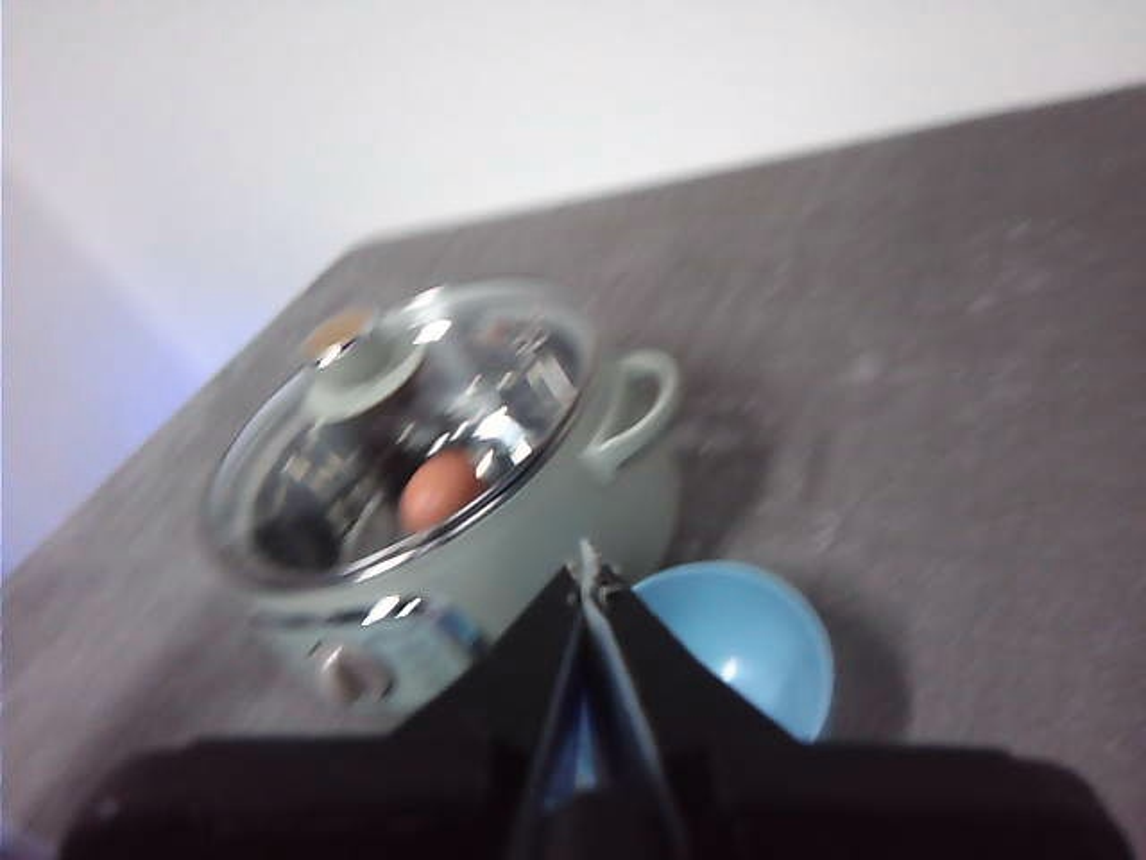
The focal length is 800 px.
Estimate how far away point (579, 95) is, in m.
0.848
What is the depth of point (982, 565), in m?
0.390
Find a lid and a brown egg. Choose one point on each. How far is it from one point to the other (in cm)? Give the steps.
Lid: pixel (423, 407), depth ≈ 53.3 cm
Brown egg: pixel (443, 484), depth ≈ 47.3 cm
Difference in the image plane ≈ 5.2 cm
Depth difference = 53.3 - 47.3 = 6.0 cm
Total distance = √(difference in the image plane² + depth difference²) = √(5.2² + 6.0²) = 7.9 cm
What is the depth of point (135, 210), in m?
1.287
